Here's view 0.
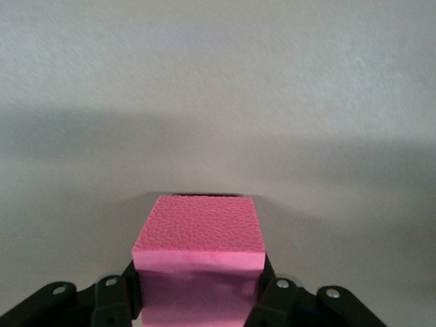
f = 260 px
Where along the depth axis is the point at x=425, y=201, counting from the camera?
Roughly 0.188m.

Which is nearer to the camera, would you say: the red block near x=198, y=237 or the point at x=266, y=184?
The red block near x=198, y=237.

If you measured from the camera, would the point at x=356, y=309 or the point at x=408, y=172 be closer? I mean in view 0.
The point at x=356, y=309.

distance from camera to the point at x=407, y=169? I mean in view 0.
Roughly 0.182m.

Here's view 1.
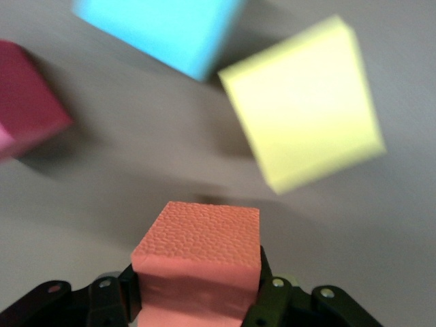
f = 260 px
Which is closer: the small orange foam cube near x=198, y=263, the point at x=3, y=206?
The small orange foam cube near x=198, y=263.

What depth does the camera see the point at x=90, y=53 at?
Roughly 0.177m.

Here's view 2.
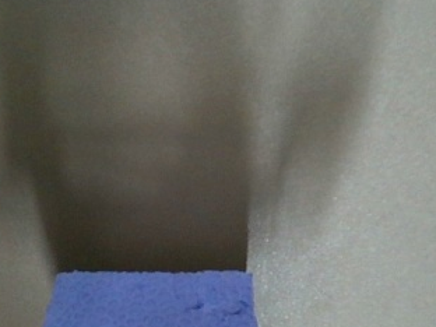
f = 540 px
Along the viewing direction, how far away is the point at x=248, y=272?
Roughly 0.178m.

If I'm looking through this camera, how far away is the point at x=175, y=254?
Roughly 0.176m.

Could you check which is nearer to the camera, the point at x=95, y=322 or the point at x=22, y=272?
The point at x=95, y=322.

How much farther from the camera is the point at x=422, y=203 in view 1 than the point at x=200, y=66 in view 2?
0.054m.

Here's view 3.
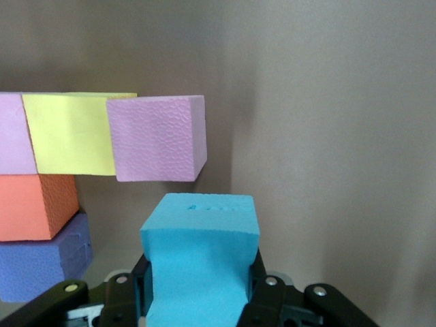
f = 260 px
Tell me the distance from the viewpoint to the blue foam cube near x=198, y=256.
Roughly 0.131m.

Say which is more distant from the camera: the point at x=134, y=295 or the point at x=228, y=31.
The point at x=228, y=31.

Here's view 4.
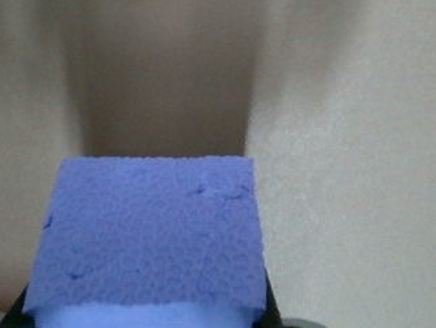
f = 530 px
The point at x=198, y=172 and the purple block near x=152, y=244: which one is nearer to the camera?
The purple block near x=152, y=244.

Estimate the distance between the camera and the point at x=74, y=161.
Roughly 0.161m.

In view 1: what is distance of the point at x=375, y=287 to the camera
Roughly 0.235m.

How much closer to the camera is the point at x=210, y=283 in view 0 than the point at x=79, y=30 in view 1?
0.048m.

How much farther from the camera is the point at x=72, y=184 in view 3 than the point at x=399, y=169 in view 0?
0.077m.

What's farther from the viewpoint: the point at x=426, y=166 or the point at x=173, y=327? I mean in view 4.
The point at x=426, y=166.

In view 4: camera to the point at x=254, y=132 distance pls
Roughly 0.194m.

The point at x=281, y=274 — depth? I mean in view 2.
Roughly 0.178m.

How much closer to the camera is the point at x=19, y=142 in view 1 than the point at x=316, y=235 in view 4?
0.061m.

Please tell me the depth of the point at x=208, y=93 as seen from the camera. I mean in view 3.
Roughly 0.233m.

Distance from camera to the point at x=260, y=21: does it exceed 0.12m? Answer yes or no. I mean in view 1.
Yes.

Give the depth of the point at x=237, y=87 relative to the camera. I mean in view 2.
Roughly 0.156m.

